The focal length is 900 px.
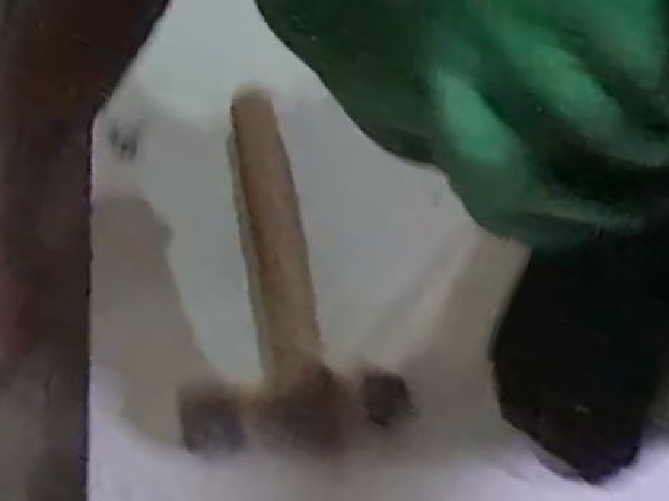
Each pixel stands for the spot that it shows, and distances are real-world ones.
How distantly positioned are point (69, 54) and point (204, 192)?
0.480 feet

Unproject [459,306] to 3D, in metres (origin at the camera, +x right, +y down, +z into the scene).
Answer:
(0.084, 0.037, 0.601)

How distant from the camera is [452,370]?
591 millimetres

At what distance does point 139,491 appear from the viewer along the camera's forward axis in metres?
0.557

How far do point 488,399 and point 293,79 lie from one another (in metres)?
0.276

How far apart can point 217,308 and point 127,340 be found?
0.248ft

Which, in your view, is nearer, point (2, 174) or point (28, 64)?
point (28, 64)

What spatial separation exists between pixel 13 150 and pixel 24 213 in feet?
0.193

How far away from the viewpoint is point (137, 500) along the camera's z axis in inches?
21.81

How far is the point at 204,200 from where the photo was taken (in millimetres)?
659

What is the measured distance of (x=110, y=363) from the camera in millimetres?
597

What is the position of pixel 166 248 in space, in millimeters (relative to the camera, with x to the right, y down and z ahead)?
(-118, -2, 636)

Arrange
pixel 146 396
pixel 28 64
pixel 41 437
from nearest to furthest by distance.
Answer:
1. pixel 28 64
2. pixel 146 396
3. pixel 41 437

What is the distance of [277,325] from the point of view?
1.928ft

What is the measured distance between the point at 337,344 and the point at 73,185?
269 mm

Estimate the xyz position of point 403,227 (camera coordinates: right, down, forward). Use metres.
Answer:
(0.047, -0.015, 0.613)

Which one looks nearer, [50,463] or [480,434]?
[480,434]

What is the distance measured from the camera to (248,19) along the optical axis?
2.176 feet

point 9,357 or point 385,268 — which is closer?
point 385,268

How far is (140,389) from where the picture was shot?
0.596 m

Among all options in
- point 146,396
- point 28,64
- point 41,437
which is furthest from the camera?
point 41,437

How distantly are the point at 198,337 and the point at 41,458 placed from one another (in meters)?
0.149

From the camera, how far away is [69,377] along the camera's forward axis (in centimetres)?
69.1
